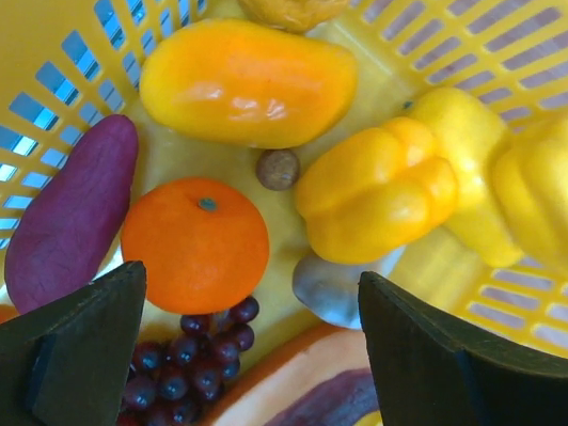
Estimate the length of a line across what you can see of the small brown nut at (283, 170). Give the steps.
Real size ≈ 2.5 cm
Edges: (256, 170), (299, 170)
Size in pixels = 299 - 256 = 43 px
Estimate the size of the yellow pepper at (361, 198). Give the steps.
Real size ≈ 8.0 cm
Edges: (306, 227), (441, 158)
Size in pixels = √((441 - 306)² + (227 - 158)²) = 152 px
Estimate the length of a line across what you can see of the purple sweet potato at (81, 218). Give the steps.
Real size ≈ 4.3 cm
Edges: (38, 195), (115, 237)
Size in pixels = √((115 - 38)² + (237 - 195)²) = 88 px
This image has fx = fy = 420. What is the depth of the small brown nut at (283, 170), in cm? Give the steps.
Depth = focal length × real size / size in pixels = 420 × 2.5 / 43 = 24.4 cm
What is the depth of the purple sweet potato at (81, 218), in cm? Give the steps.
Depth = focal length × real size / size in pixels = 420 × 4.3 / 88 = 20.5 cm
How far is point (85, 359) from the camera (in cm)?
10.0
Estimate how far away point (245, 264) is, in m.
0.205
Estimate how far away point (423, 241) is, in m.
0.289
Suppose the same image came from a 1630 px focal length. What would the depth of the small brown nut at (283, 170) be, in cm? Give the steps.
Depth = focal length × real size / size in pixels = 1630 × 2.5 / 43 = 94.8 cm
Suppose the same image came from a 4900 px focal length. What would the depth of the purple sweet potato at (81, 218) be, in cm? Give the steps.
Depth = focal length × real size / size in pixels = 4900 × 4.3 / 88 = 239.4 cm
